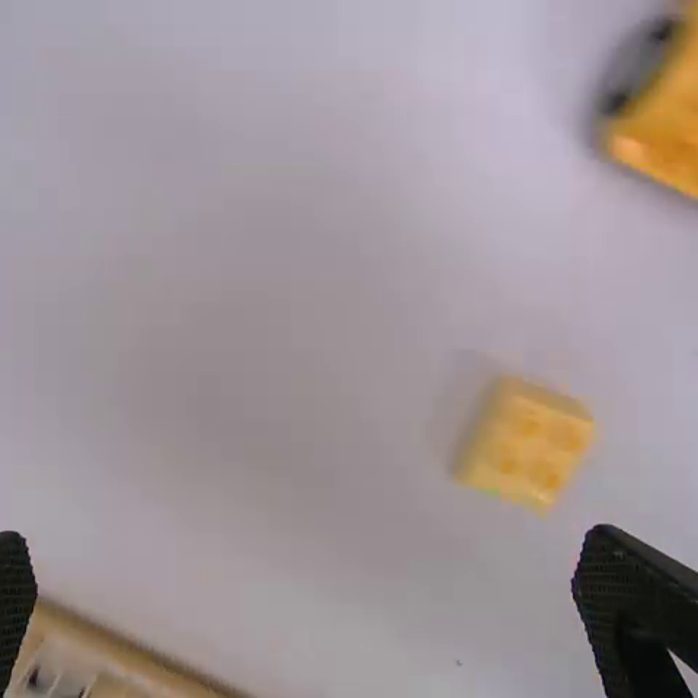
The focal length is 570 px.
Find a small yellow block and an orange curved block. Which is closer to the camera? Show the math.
Small yellow block: pixel (531, 436), depth ≈ 20.1 cm
Orange curved block: pixel (687, 131), depth ≈ 16.0 cm
Depths: 16.0 < 20.1
Closer to the camera: orange curved block
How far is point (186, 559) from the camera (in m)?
0.26
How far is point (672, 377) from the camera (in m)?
0.20
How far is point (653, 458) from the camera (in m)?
0.21
